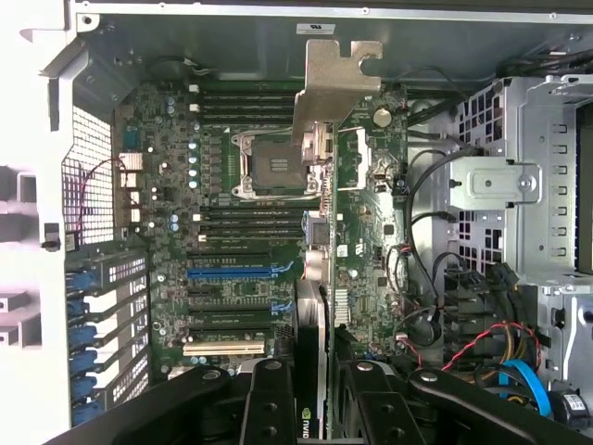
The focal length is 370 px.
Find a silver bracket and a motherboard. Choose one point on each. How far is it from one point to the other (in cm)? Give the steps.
Silver bracket: at (485, 183), depth ~ 32.8 cm
Motherboard: at (232, 210), depth ~ 39.5 cm
Gap across the image ~ 24.1 cm
Depth gap = 39.5 - 32.8 = 6.7 cm
Total distance = sqrt(gap across the image**2 + depth gap**2) = sqrt(24.1**2 + 6.7**2) = 25.0 cm
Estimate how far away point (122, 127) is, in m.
0.374
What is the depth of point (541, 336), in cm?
33.0
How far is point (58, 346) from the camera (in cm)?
24.4
